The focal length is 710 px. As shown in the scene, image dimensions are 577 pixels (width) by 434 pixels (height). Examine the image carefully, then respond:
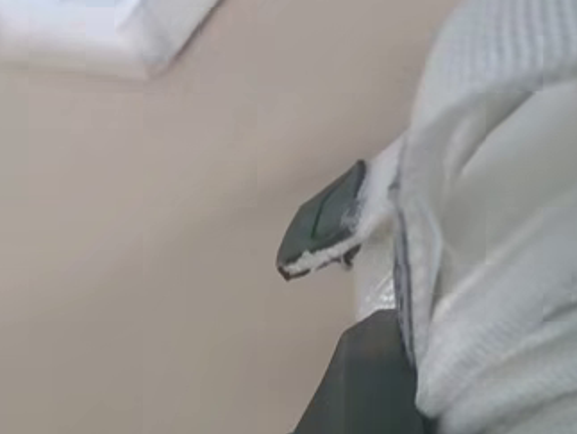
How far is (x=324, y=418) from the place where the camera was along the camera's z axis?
0.066 metres

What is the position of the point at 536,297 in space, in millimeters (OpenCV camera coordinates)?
(21, 6, 56)

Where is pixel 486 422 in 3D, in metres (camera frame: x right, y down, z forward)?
(0.017, 0.018, 0.058)

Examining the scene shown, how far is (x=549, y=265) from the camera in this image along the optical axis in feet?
0.184

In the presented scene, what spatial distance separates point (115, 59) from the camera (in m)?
0.242

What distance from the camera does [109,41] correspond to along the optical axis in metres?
0.238

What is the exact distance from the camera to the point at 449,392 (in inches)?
2.40

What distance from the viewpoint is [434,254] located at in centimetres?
6.8

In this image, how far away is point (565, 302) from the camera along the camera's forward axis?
54 millimetres

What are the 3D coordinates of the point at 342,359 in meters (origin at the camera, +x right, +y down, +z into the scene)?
(0.006, 0.015, 0.074)

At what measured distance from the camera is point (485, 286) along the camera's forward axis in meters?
0.061

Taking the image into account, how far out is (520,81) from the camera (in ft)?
0.177
